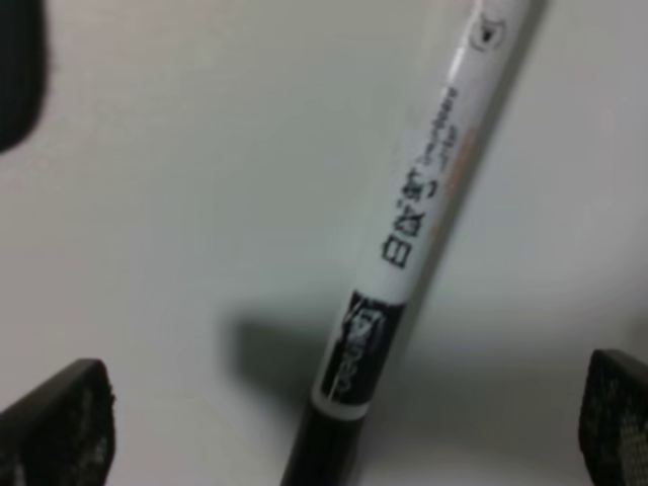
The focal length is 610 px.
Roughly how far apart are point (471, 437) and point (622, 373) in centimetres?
6.6

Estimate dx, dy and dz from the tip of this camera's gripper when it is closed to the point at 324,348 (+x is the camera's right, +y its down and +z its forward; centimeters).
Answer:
(-0.4, -0.5, 3.6)

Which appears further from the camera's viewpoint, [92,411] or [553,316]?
[553,316]

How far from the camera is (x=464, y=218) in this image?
0.142 meters

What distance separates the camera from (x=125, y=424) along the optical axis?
0.168 m

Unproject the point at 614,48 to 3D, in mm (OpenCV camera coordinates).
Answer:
(60, -41, 127)

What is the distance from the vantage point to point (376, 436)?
16.6 centimetres

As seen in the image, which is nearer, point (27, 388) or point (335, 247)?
point (335, 247)

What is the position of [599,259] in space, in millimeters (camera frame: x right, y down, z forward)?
(65, 3, 143)

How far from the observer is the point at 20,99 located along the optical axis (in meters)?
0.137

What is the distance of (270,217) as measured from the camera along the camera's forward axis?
0.144 metres

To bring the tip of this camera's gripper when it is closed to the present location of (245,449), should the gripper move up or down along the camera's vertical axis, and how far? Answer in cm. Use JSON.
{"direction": "down", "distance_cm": 2.5}

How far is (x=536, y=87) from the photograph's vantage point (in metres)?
0.130

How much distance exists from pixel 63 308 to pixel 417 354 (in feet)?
0.298

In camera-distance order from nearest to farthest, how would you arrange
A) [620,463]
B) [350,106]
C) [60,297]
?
[620,463] < [350,106] < [60,297]

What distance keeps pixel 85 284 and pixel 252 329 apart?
43 mm

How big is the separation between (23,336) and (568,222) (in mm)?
138

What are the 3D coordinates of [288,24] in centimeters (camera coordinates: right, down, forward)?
(-0.7, -4.6, 12.8)

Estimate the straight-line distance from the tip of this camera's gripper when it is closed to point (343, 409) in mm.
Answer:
28

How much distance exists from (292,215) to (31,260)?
0.217ft

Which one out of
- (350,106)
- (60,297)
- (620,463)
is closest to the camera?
(620,463)

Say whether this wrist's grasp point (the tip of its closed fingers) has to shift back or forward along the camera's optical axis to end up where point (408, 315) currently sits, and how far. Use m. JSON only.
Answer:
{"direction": "forward", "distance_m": 0.032}

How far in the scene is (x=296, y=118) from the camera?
135 mm

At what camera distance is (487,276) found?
0.146m

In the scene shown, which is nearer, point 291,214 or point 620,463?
point 620,463

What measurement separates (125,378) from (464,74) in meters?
0.114

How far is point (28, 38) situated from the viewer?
131mm
